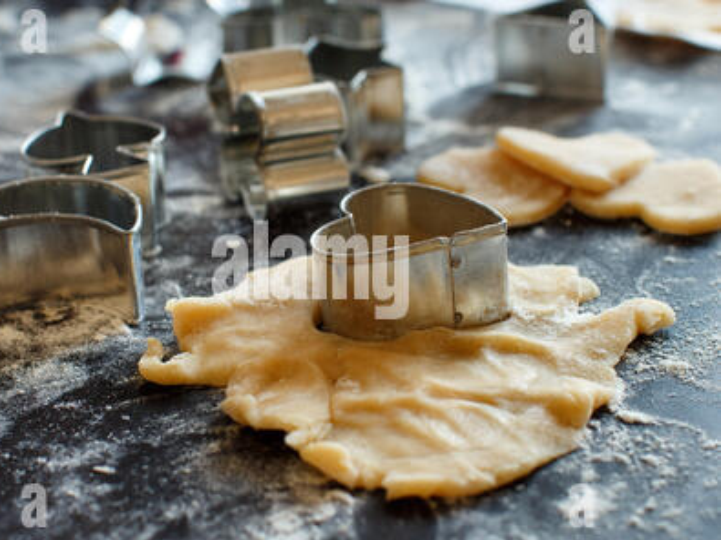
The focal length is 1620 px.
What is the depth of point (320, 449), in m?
0.37
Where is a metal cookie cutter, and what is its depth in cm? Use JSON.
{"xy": [44, 247], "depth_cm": 44.5}
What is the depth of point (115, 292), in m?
0.45
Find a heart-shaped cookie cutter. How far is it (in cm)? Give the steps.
Location: (413, 267)
Opposite edges: (314, 267), (506, 256)
Span in the image = sqrt((506 - 314)**2 + (267 - 256)**2) = 192 px
True span ~ 4.8 cm
Depth = focal length * true span / span in the image = 1620 * 4.8 / 192 = 40.5 cm
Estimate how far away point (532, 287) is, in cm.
43.3
